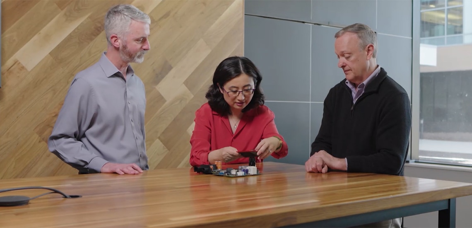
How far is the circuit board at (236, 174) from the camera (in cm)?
228.5
